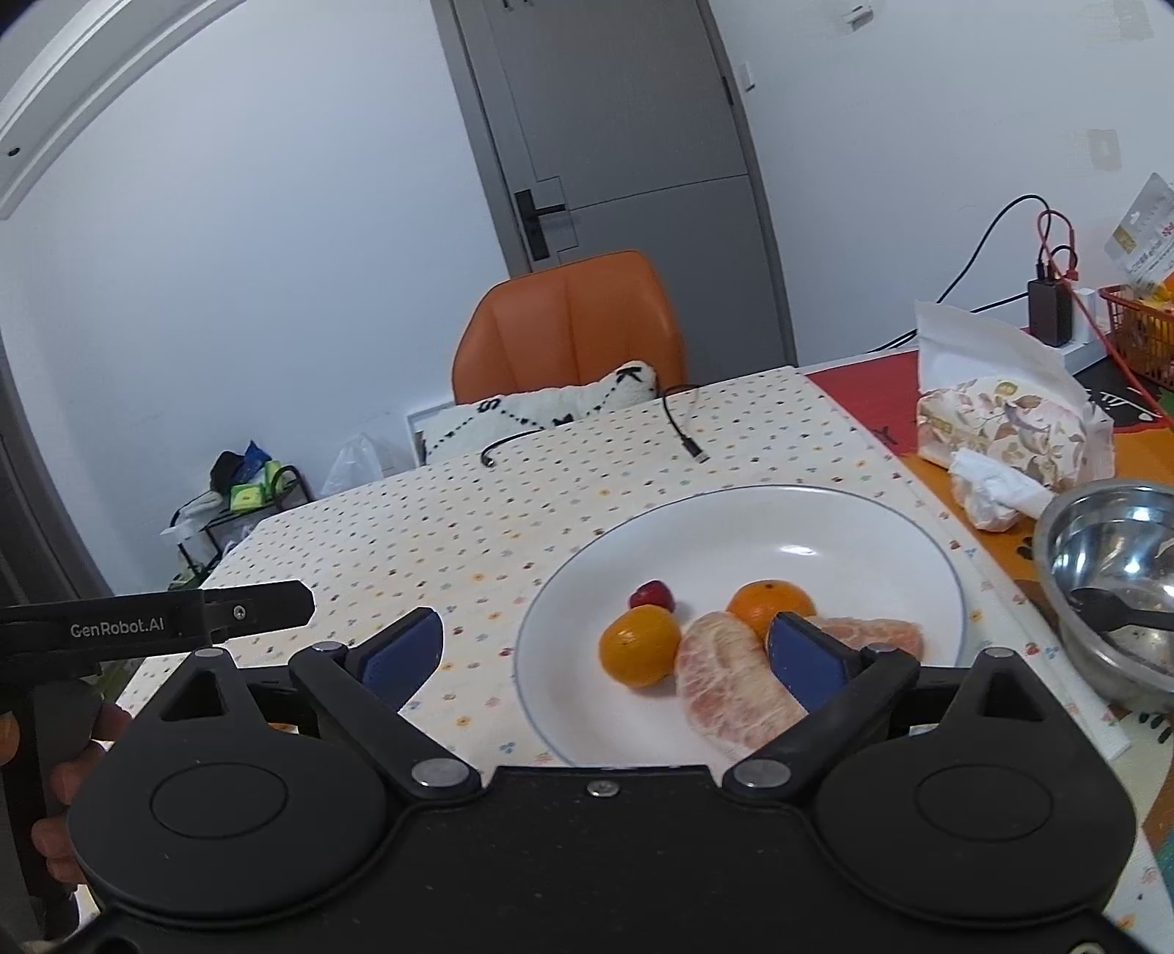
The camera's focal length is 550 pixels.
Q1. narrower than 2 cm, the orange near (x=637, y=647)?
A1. no

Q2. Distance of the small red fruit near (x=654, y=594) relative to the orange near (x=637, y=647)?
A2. about 4.6 cm

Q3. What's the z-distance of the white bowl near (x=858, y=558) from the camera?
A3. about 26.2 cm

